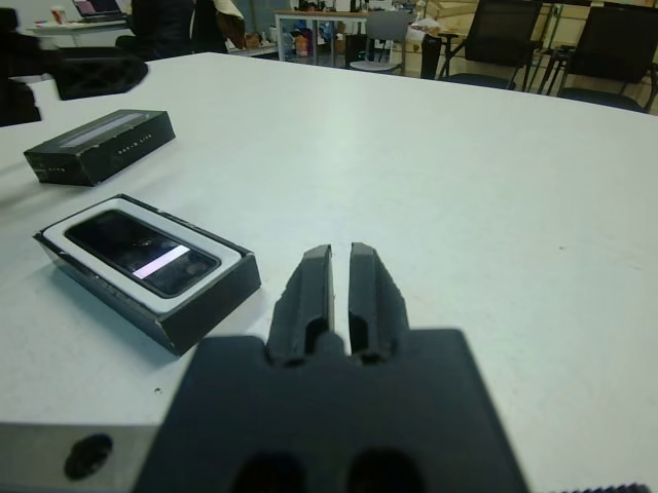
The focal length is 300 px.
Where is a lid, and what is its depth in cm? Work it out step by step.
Position in the image: (99, 147)
Edge pixels: (37, 177), (170, 119)
Size in the image = sqrt((170 - 37)^2 + (177 - 119)^2) = 145 px
Physical size ≈ 12.2 cm
Distance from the camera = focal length * physical size / size in the image = 300 * 12.2 / 145 = 25.2 cm
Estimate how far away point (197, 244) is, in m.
0.145
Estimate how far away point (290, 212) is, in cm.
20.8
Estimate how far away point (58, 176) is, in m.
0.231
